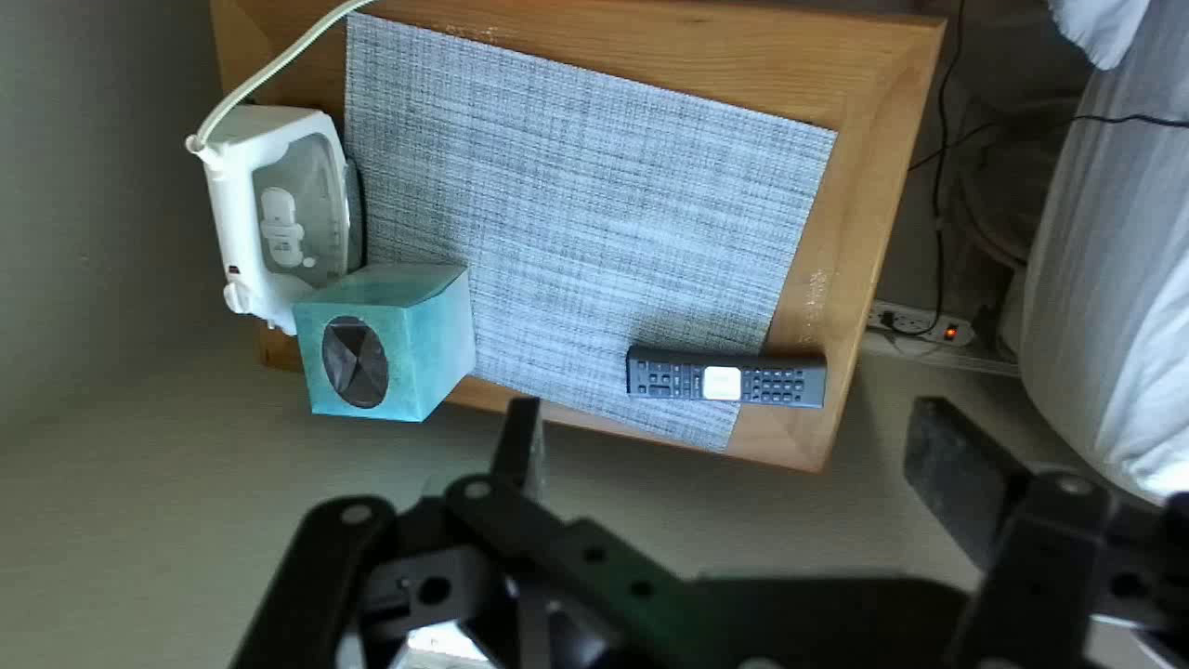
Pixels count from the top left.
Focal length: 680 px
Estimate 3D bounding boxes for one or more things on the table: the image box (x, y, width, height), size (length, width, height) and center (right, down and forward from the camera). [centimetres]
- teal tissue box: [294, 264, 182, 158], [12.4, 11.9, 12.7], [-19.3, -0.2, 67.4] cm

